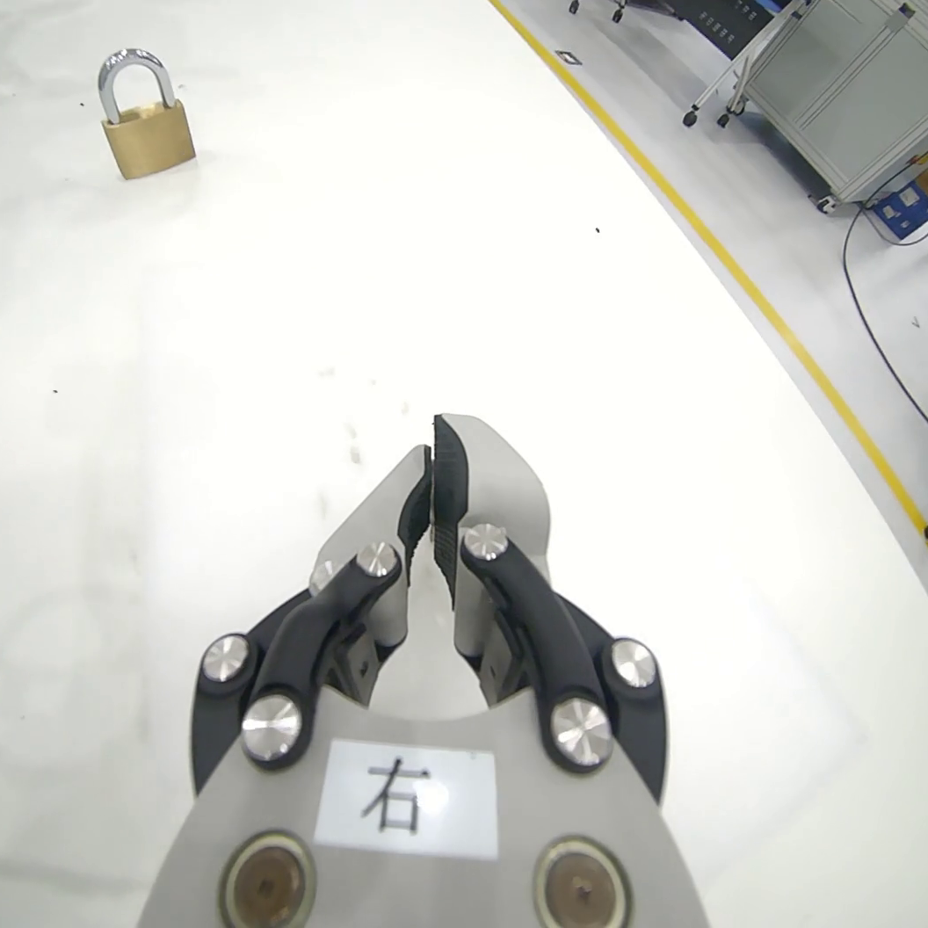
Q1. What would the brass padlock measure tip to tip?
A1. The longest visible dimension of the brass padlock is 6 centimeters.

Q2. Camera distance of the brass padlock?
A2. In this image, the depth of the brass padlock is roughly 23 centimeters.

